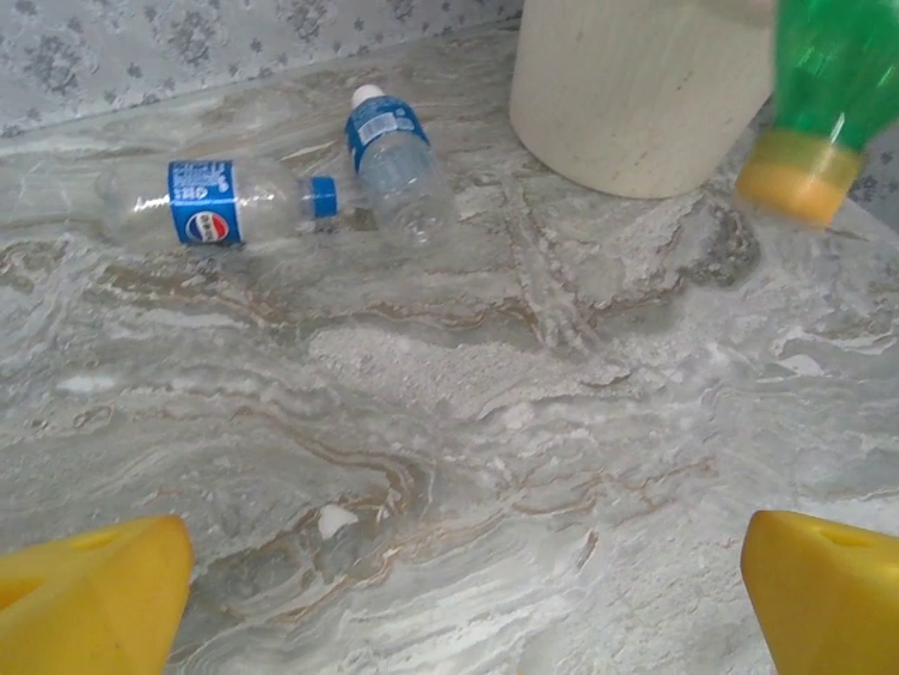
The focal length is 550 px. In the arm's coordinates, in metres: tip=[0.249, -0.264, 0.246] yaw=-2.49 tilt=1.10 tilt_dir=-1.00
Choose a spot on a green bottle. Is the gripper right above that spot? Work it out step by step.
Green bottle: pixel (832, 78)
Where the gripper would land: below the image
Offset right in the image ≈ 0.099 m
Offset up in the image ≈ 0.121 m
Image right, in the arm's axes = (cos(yaw), sin(yaw)) = (cos(-2.49), sin(-2.49)) = (-0.795, -0.606)
Image up, in the arm's axes = (-sin(yaw), cos(yaw)) = (0.606, -0.795)
Move = offset right * image right + offset up * image up = 0.099 * (-0.795, -0.606) + 0.121 * (0.606, -0.795) = (-0.005, -0.156) m
New position = tip + move = (0.249, -0.264) + (-0.005, -0.156) = (0.244, -0.420) m
Length of the move = sqrt((-0.005)^2 + (-0.156)^2) = 0.156 m
Lined up (within 0.02 m)? 0.156 >= 0.02, so no
